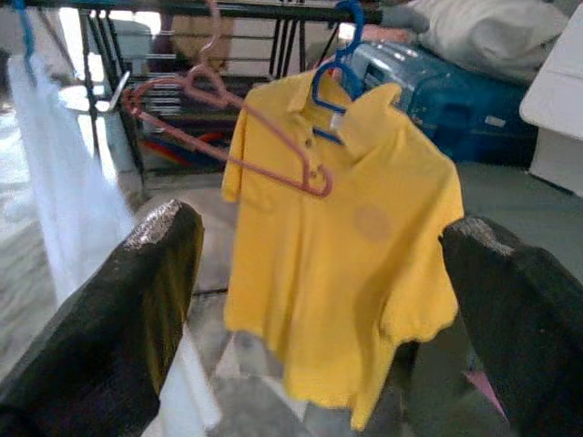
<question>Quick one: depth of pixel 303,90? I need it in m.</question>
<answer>roughly 0.465 m</answer>
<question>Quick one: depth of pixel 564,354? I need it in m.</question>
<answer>roughly 0.062 m</answer>
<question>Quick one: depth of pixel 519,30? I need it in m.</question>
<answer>roughly 0.747 m</answer>
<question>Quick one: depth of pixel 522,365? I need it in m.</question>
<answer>roughly 0.071 m</answer>
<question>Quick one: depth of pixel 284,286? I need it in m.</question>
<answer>roughly 0.602 m</answer>
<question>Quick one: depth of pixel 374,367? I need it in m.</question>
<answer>roughly 0.563 m</answer>
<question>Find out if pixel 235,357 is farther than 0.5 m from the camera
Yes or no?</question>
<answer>yes</answer>
